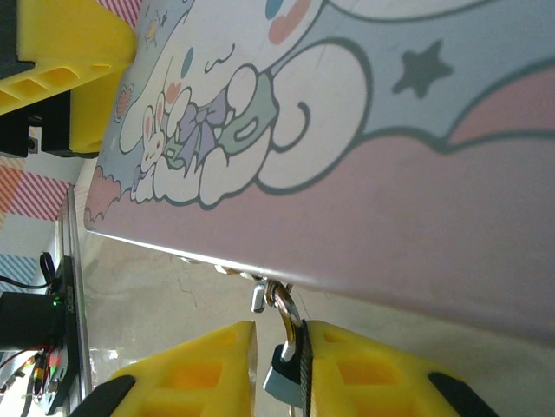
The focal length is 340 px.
The distance between the lens and point 173,126 is 8.3 cm.
The distance between the lens and point 65,155 is 19.3 cm.
The distance between the lens and point 197,318 is 19.0 cm.
